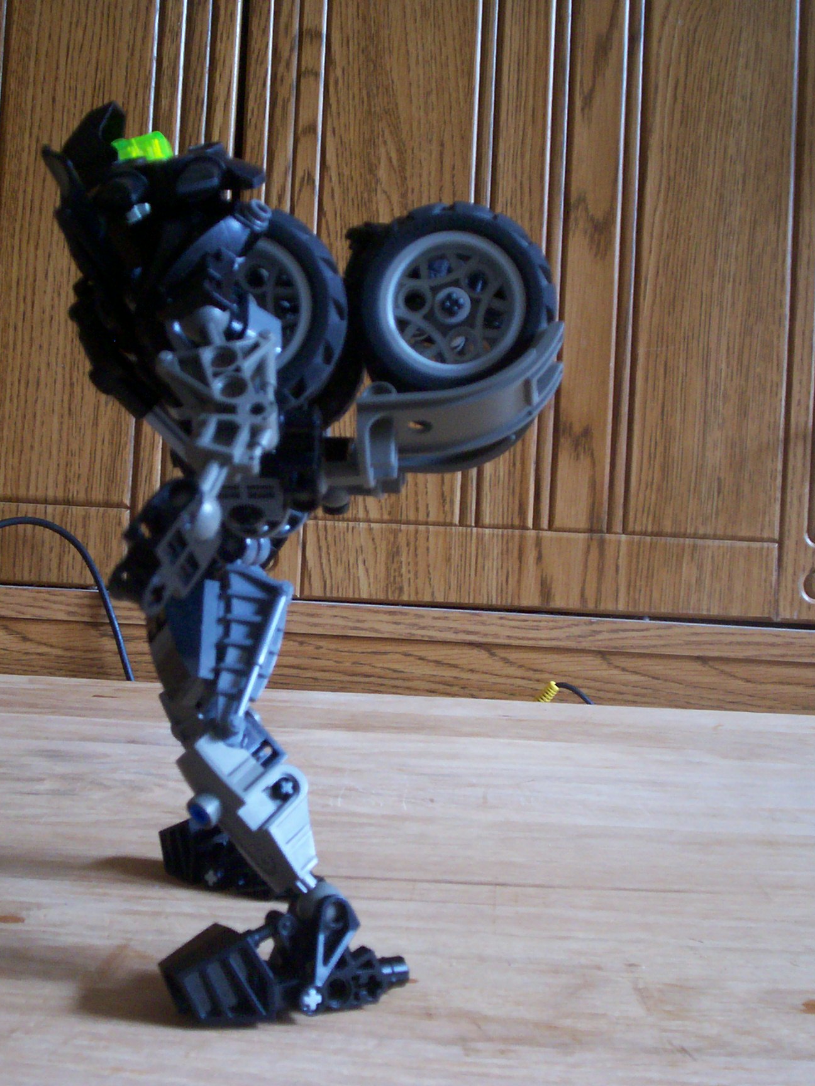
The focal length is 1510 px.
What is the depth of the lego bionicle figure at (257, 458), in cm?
39.0
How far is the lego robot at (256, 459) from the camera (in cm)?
39.0
